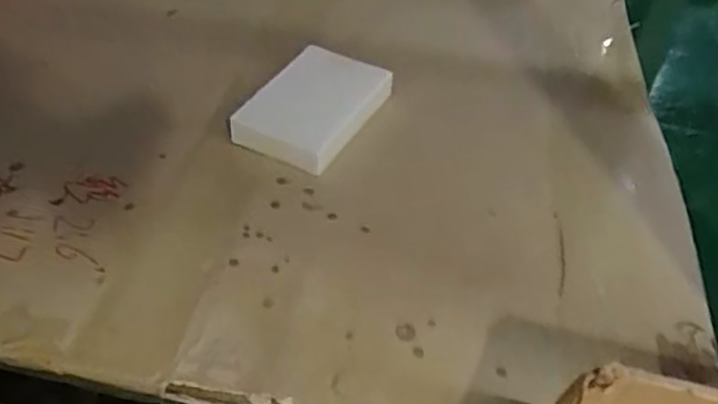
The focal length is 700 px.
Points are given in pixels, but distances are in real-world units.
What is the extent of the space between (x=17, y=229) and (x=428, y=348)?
258 millimetres

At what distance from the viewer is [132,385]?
34.7 centimetres

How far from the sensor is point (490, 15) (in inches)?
27.19

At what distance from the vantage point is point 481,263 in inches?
16.03

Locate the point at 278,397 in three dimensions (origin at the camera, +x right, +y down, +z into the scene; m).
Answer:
(-0.039, 0.095, 0.339)

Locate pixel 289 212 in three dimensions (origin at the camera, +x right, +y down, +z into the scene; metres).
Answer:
(-0.045, 0.007, 0.446)

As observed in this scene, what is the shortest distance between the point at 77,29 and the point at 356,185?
433mm

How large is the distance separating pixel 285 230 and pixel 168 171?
10.1 centimetres

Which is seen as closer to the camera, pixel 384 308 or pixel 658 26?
pixel 384 308

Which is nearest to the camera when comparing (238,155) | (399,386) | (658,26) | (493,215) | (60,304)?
(399,386)

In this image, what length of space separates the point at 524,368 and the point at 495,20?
41.3 cm

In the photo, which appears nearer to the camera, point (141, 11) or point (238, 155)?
point (238, 155)

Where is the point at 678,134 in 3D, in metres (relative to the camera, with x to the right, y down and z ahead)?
(0.242, -0.051, 0.527)

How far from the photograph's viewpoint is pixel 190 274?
15.95 inches

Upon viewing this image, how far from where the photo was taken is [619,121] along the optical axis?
20.48 inches

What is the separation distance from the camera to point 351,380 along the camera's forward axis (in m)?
0.350

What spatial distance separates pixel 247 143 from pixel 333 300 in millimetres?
157

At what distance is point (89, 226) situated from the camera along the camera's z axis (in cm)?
43.1

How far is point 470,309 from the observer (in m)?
0.383

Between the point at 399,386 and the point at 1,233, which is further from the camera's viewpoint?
the point at 1,233

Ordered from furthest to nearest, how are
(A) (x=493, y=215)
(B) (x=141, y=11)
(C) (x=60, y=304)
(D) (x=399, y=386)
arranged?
(B) (x=141, y=11) > (A) (x=493, y=215) > (C) (x=60, y=304) > (D) (x=399, y=386)

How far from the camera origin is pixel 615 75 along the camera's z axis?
1.831 feet

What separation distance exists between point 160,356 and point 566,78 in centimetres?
37.6
